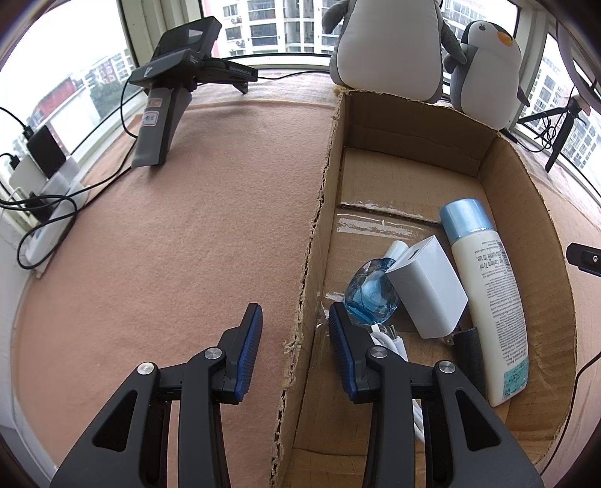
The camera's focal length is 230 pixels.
(1) Which is nearer to the camera, would you say: the spot at column 449, row 179 or the spot at column 248, row 247?
Solution: spot at column 248, row 247
(2) The spot at column 378, row 65: how much farther than the spot at column 312, row 395 in inches? A rough figure will do. Leave out the unit.
Solution: 5
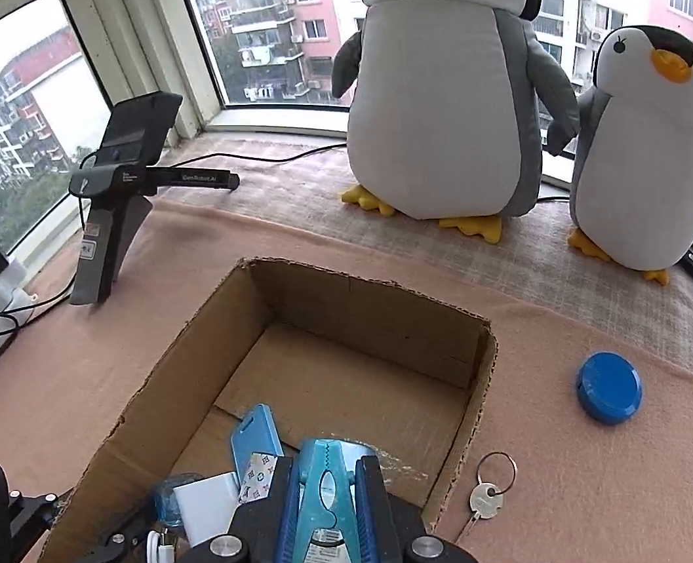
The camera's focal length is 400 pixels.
(3) The spot at column 280, row 195: how much farther than the spot at column 84, row 425 in inches? A rough figure will do. Leave out the unit.
Solution: 6
